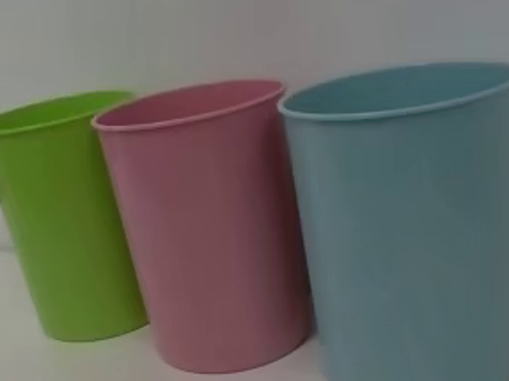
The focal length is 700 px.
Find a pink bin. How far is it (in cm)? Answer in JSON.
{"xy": [217, 227], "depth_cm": 54.7}
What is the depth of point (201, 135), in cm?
51.3
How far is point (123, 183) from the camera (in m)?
0.56
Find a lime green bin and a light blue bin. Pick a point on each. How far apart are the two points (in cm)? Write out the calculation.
Lime green bin: pixel (66, 218), depth ≈ 65.1 cm
Light blue bin: pixel (412, 236), depth ≈ 44.5 cm
Offset across the image ≈ 26.2 cm
Depth offset = 65.1 − 44.5 = 20.6 cm
Distance = √(offset across the image² + depth offset²) = √(26.2² + 20.6²) = 33.3 cm
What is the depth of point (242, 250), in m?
0.56
